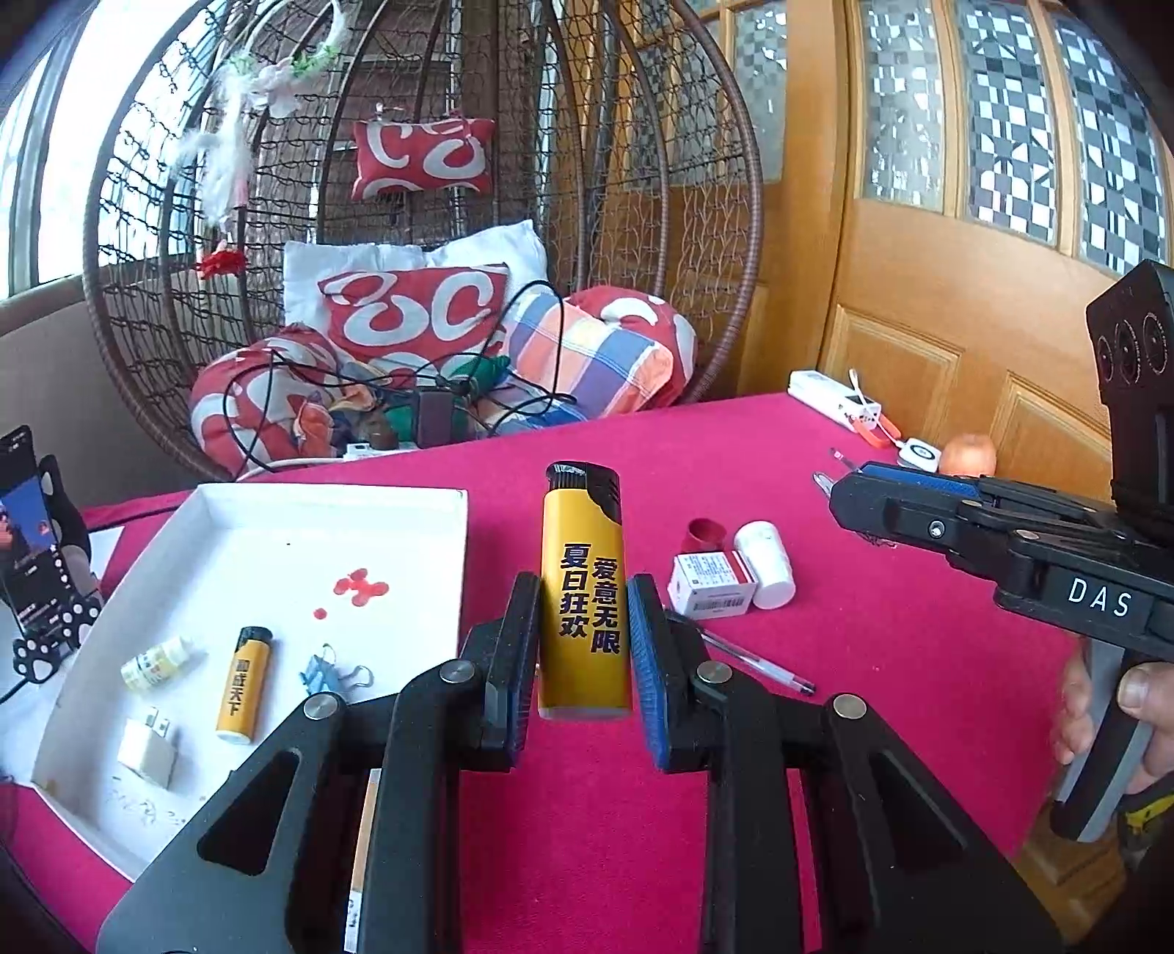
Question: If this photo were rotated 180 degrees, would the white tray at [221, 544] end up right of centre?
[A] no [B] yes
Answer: [B] yes

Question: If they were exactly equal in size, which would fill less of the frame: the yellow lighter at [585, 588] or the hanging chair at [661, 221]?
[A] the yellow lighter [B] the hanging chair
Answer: [B] the hanging chair

